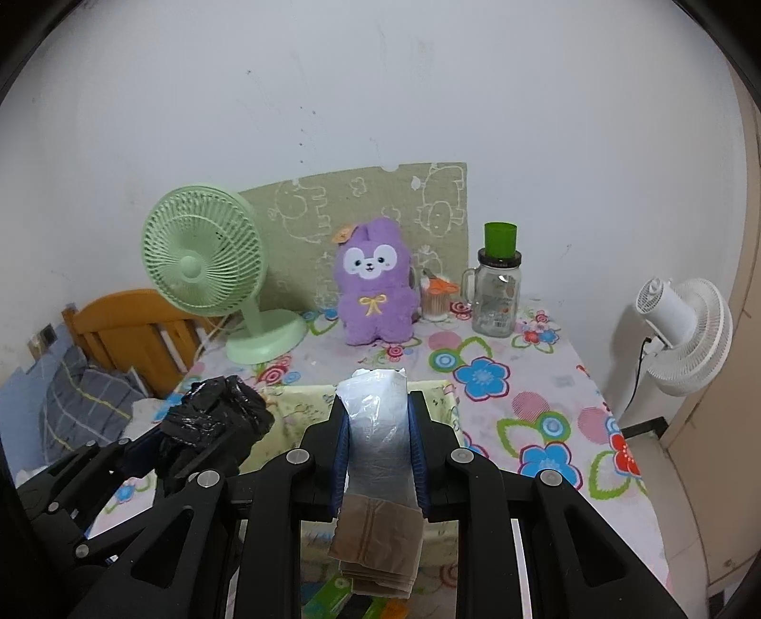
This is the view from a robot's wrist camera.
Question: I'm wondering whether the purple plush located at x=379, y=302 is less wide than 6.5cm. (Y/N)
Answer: N

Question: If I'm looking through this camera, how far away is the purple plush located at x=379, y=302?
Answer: about 47.0cm

